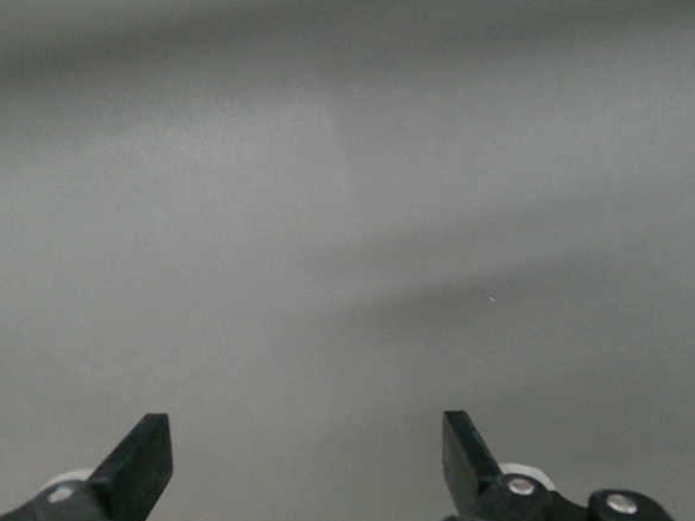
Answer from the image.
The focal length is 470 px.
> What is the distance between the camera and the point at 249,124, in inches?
It's 19.7 inches away.
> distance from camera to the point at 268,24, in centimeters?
It's 48.4 centimeters away.
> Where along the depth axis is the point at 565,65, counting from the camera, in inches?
20.1 inches from the camera.
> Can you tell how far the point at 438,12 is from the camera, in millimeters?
That's 493 millimeters.
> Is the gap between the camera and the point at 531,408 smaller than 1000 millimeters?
Yes
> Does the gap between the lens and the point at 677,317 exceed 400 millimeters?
Yes
